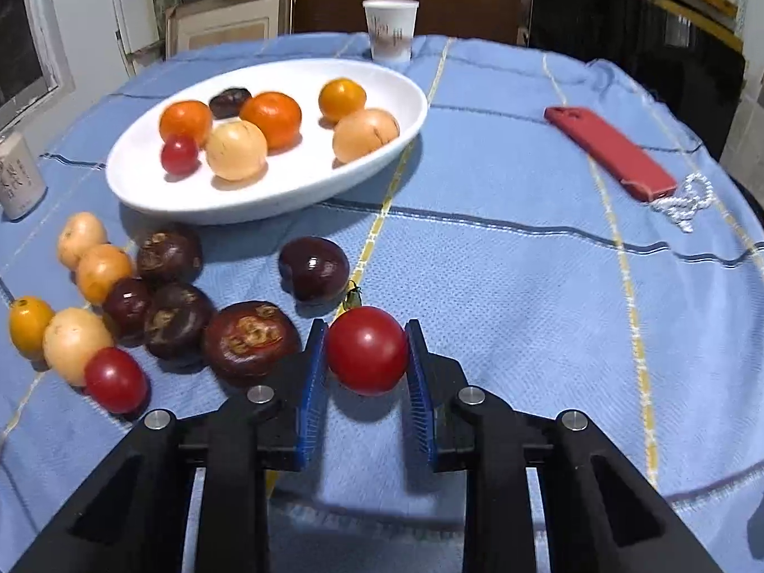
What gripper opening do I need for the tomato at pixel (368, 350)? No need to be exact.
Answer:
30mm
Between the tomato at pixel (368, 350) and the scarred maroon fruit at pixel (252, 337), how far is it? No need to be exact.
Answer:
49mm
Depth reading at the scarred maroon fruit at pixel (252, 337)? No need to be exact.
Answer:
127mm
